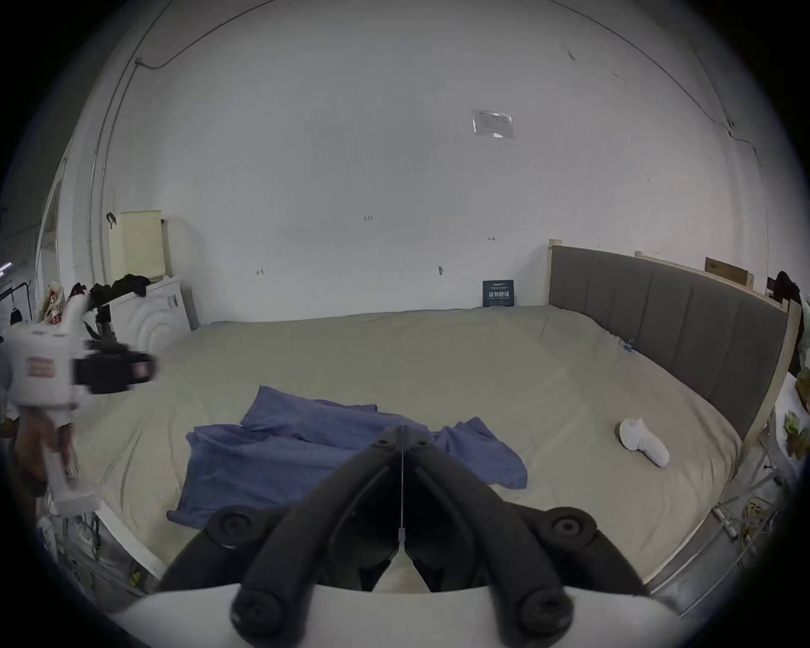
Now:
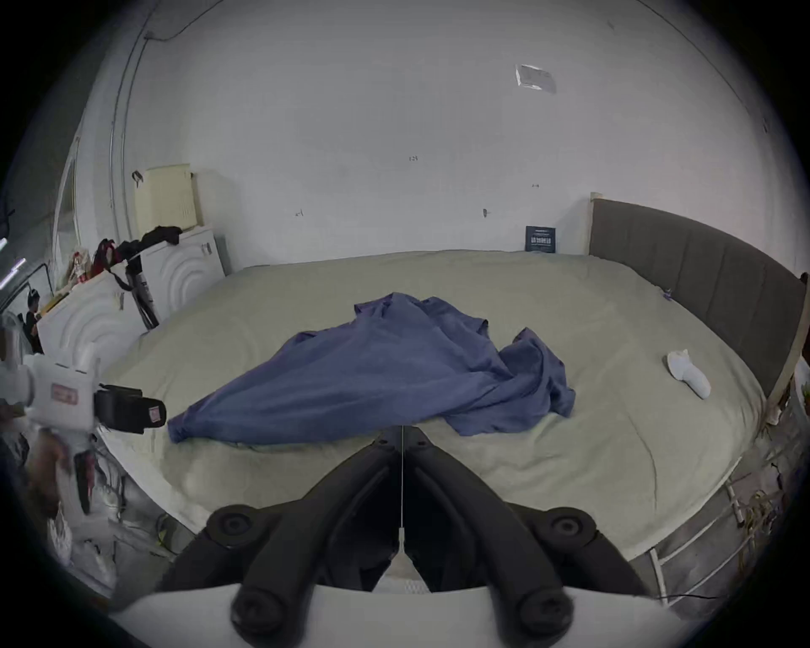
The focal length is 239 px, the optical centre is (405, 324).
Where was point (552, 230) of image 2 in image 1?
[510, 283]
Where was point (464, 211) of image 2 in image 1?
[420, 270]
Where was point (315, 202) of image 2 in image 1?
[275, 261]
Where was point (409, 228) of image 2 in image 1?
[366, 288]
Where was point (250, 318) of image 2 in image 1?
[205, 387]
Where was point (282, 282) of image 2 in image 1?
[239, 347]
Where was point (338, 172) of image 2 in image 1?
[297, 232]
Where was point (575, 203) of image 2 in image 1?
[533, 252]
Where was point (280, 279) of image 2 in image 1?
[238, 342]
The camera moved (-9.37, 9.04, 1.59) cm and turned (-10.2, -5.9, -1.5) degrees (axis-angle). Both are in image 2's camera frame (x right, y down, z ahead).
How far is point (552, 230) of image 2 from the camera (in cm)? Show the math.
Match in image 1: (510, 283)
Lens distortion: too large to triangulate
Depth: about 107.9 cm
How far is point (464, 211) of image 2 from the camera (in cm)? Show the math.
Match in image 1: (420, 270)
Lens distortion: too large to triangulate
Depth: about 109.7 cm
